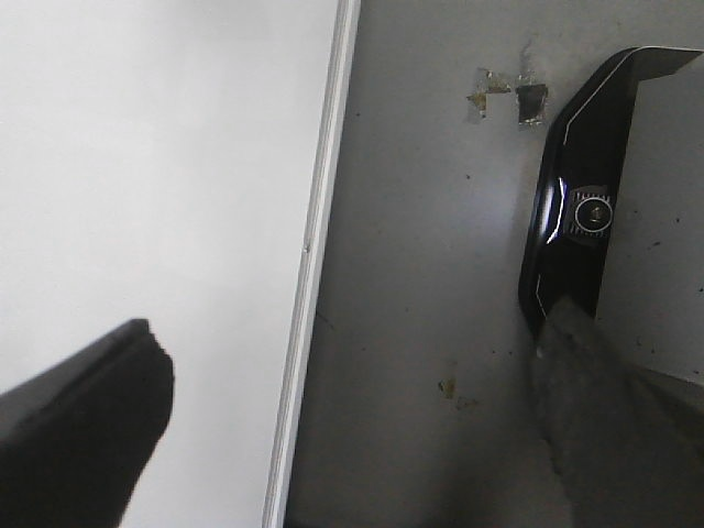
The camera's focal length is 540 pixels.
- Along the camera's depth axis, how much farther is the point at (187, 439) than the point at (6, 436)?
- ~25 centimetres.
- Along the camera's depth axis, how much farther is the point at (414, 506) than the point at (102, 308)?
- ~73 centimetres.
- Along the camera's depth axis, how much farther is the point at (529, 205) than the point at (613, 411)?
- ~87 centimetres.
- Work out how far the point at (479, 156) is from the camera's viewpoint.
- ~96 centimetres.
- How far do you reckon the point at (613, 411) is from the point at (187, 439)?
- ~28 centimetres.
